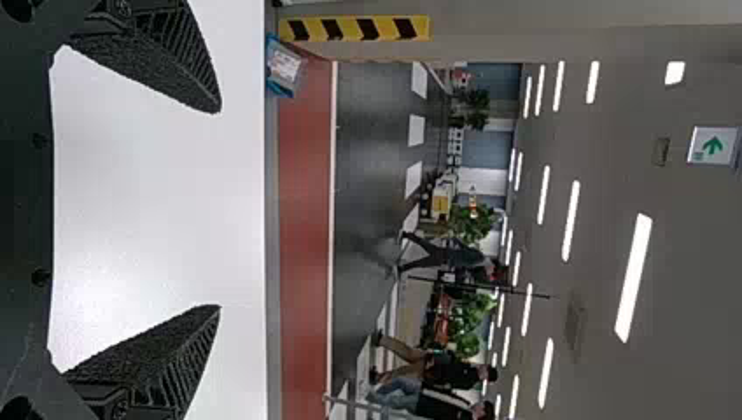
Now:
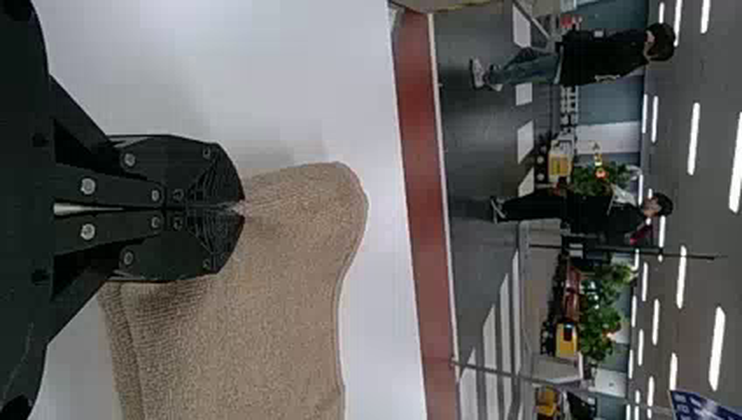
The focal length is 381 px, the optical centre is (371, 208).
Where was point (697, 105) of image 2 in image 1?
[547, 168]
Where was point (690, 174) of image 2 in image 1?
[539, 224]
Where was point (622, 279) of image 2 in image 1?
[483, 307]
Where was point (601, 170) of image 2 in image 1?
[474, 212]
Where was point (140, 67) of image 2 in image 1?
out of view
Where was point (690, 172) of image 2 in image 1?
[539, 222]
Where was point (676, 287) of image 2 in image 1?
[522, 319]
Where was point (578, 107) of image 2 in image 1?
[462, 150]
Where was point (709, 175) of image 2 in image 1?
[550, 229]
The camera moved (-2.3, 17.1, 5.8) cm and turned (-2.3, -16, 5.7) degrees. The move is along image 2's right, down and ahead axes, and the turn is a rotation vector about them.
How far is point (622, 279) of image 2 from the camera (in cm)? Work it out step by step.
In image 1: (483, 307)
Lens distortion: small
Corrected for the turn = (483, 307) rotated by (2.3, 16, -5.7) degrees = (621, 285)
Disparity in y = 285 − 279 = 6 px, too small to triangulate
Depth ≈ 1165.6 cm
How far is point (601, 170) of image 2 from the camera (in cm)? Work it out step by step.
In image 1: (474, 212)
Lens distortion: small
Corrected for the turn = (474, 212) rotated by (2.3, 16, -5.7) degrees = (600, 179)
Disparity in y = 179 − 170 = 9 px, too small to triangulate
Depth ≈ 832.3 cm
